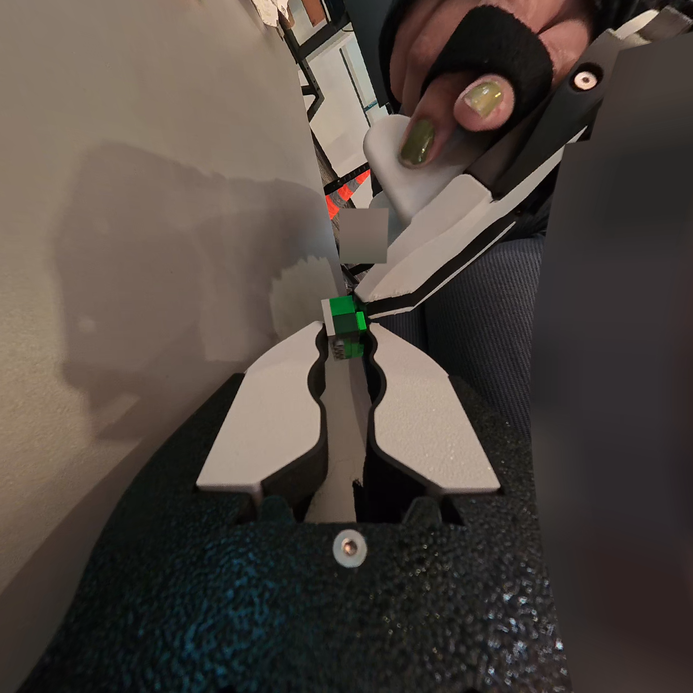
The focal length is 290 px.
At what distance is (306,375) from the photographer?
0.094 metres

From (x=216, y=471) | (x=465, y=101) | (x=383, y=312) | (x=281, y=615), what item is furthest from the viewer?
(x=383, y=312)

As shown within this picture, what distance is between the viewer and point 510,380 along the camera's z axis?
0.231m

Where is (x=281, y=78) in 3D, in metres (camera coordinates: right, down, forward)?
(-0.100, -0.409, 0.444)

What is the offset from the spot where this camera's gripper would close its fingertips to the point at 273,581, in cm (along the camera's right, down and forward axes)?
(-1.1, 4.6, -9.9)

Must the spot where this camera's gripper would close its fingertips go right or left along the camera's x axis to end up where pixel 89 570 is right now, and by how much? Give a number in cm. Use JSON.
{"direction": "left", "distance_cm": 4.4}

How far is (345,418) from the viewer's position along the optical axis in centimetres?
22.6

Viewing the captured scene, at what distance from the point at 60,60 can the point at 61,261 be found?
88 millimetres

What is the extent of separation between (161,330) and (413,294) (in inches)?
4.05

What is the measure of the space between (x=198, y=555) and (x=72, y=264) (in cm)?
9.3

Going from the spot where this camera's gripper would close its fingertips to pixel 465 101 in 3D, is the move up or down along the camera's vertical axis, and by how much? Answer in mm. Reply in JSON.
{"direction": "up", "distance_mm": 64}

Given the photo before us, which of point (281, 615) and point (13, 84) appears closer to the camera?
point (281, 615)

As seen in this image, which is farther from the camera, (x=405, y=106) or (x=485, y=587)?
(x=405, y=106)

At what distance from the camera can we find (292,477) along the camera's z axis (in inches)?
2.65

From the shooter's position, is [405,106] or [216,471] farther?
[405,106]

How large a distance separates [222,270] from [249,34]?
1.367 ft

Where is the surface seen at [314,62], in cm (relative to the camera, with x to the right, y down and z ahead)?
(-36.6, -322.2, 329.5)

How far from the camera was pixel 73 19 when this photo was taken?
12.2cm

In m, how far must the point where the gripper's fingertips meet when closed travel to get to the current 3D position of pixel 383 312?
0.022

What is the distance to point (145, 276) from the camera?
110 mm

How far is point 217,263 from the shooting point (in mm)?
151

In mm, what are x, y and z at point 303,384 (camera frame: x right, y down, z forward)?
(-13, 12, 91)

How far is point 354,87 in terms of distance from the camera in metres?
3.613

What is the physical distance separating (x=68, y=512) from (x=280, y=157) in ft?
1.115

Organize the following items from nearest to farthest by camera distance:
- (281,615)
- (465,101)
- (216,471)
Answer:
(281,615) < (216,471) < (465,101)

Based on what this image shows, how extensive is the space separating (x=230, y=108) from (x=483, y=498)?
0.307m

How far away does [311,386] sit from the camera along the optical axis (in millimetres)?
91
